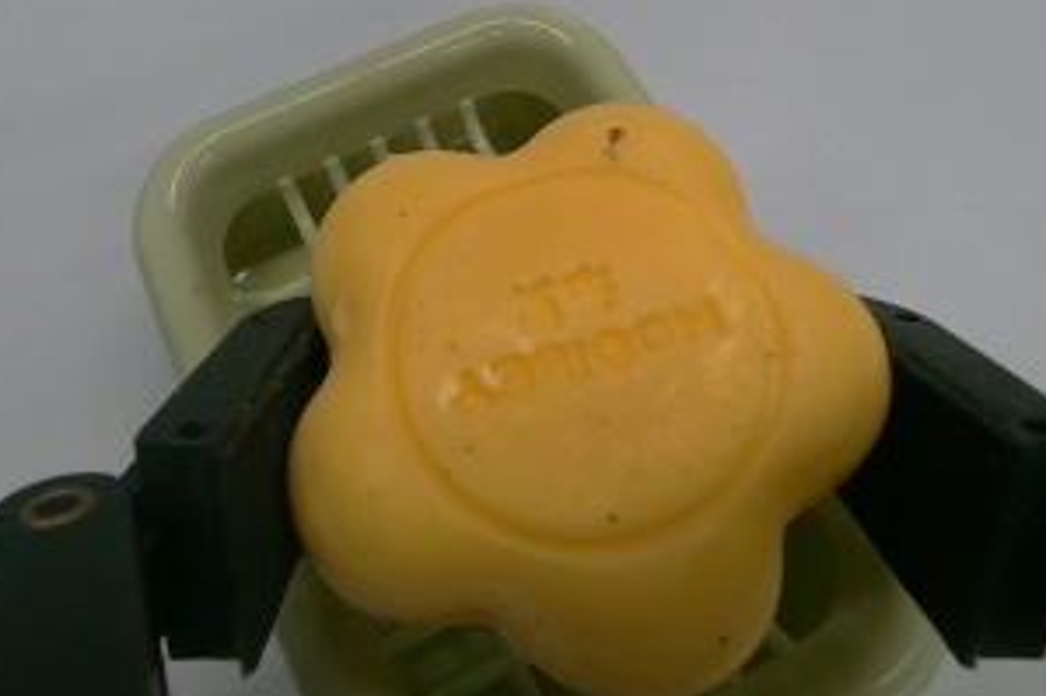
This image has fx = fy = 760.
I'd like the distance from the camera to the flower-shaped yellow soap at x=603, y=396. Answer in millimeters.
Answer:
66 millimeters
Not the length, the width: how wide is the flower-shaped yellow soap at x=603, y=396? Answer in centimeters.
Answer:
5.4 centimeters
